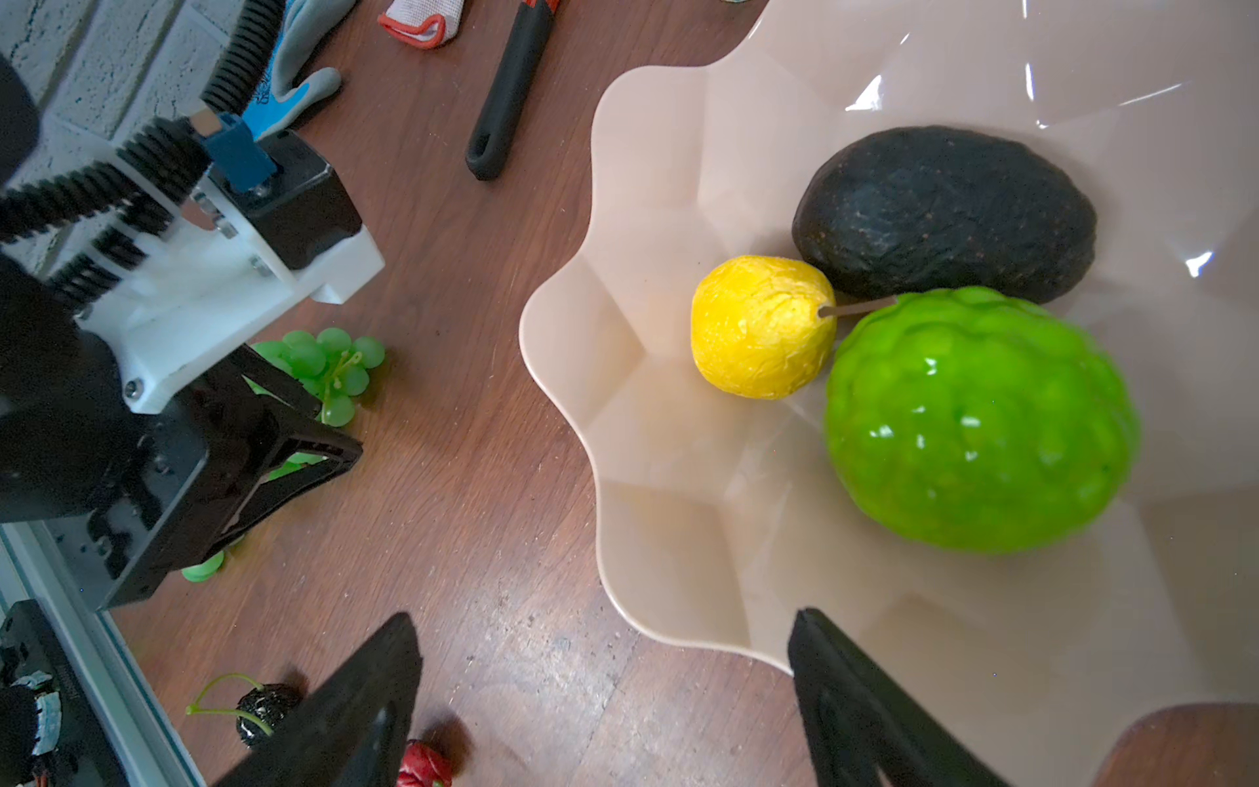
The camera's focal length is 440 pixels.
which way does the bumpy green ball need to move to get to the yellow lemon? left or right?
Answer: Left.
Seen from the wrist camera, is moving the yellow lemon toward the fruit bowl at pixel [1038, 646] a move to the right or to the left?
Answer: Right.
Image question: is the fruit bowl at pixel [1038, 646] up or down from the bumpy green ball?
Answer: Down.
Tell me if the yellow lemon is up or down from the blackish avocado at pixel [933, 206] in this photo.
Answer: Down.
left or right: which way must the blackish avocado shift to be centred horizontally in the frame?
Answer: Left.
